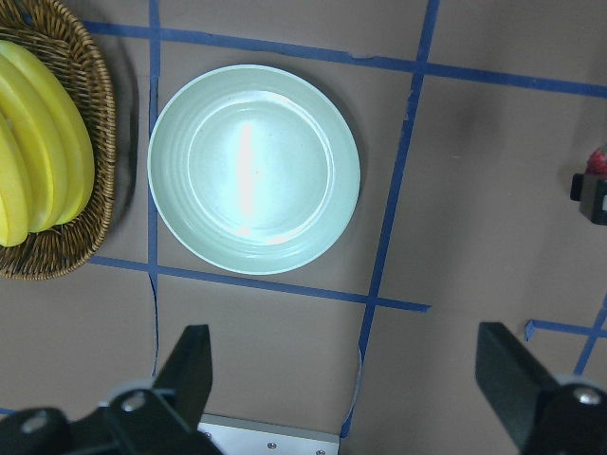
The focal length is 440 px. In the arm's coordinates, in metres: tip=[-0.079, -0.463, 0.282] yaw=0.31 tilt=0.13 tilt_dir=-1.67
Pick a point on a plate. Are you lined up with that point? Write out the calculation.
Plate: pixel (253, 170)
Spot straight below the gripper: (344, 175)
Offset right in the picture ≈ -0.086 m
Offset up in the picture ≈ 0.003 m
Picture right, in the arm's axes = (cos(yaw), sin(yaw)) = (cos(0.31), sin(0.31)) = (0.952, 0.305)
Picture up, in the arm's axes = (-sin(yaw), cos(yaw)) = (-0.305, 0.952)
Move = offset right · picture right + offset up · picture up = -0.086 · (0.952, 0.305) + 0.003 · (-0.305, 0.952) = (-0.083, -0.023) m
New position = tip + move = (-0.079, -0.463) + (-0.083, -0.023) = (-0.162, -0.486) m
Length of the move = √((-0.083)² + (-0.023)²) = 0.086 m
Lined up (within 0.02 m)? 0.086 ≥ 0.02, so no
